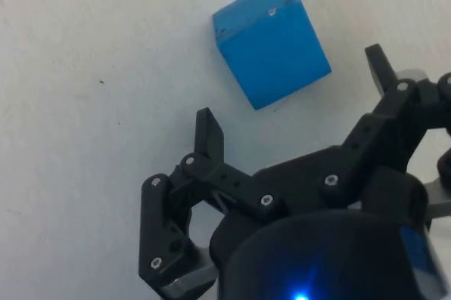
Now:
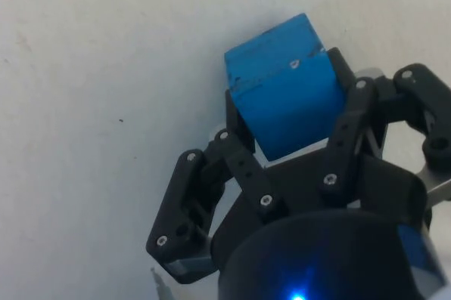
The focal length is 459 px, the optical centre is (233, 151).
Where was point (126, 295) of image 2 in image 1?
[117, 272]
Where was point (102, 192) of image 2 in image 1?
[86, 160]
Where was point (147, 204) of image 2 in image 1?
[134, 174]
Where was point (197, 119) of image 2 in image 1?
[182, 81]
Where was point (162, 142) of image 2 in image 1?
[146, 106]
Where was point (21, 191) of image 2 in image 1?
[3, 158]
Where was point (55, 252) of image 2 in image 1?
[42, 225]
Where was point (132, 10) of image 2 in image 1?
out of view
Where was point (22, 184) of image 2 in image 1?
[3, 150]
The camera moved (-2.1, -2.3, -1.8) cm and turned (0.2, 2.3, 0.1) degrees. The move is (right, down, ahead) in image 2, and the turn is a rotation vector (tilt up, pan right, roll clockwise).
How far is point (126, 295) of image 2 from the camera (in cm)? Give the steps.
Match in image 1: (117, 272)
Lens distortion: small
Without the rotation = (117, 272) rotated by (-0.2, -2.3, -0.1) degrees = (97, 275)
Shift in x = 97 - 126 = -29 px
Pixels from centre = 97 - 233 = -136 px
Depth = (focal length * move right - pixels from centre * move ahead) / shift = (459 * (-2.1) - (-136) * (-1.8)) / (-29) = (-963.9 - 244.8) / (-29) = -1208.7 / (-29) = 41.7 cm
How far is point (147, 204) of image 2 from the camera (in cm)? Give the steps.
Match in image 1: (134, 174)
Lens distortion: small
Without the rotation = (134, 174) rotated by (-0.2, -2.3, -0.1) degrees = (115, 176)
Shift in x = 115 - 147 = -32 px
Pixels from centre = 115 - 233 = -118 px
Depth = (focal length * move right - pixels from centre * move ahead) / shift = (459 * (-2.1) - (-118) * (-1.8)) / (-32) = (-963.9 - 212.4) / (-32) = -1176.3 / (-32) = 36.8 cm
